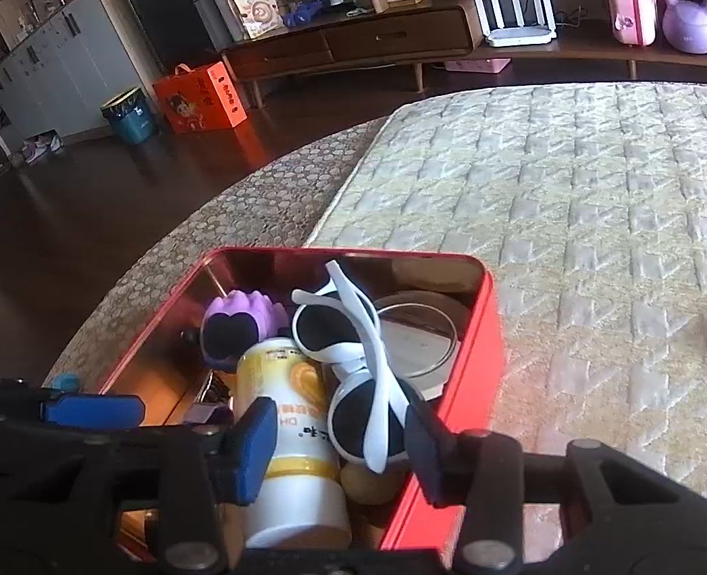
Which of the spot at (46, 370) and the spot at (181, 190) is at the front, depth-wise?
the spot at (46, 370)
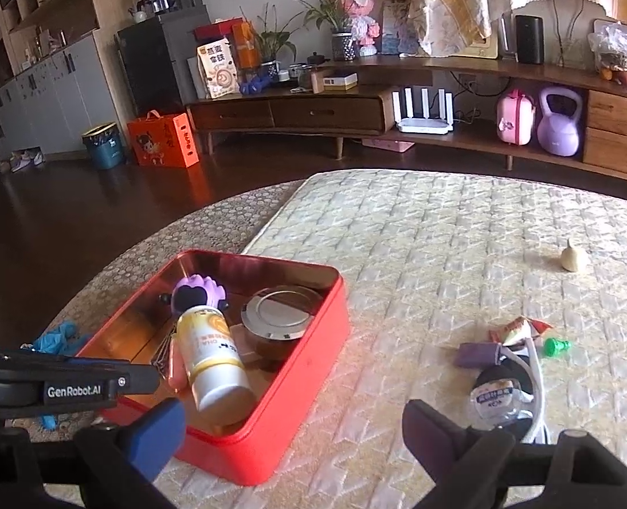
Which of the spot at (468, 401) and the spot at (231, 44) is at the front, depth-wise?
the spot at (468, 401)
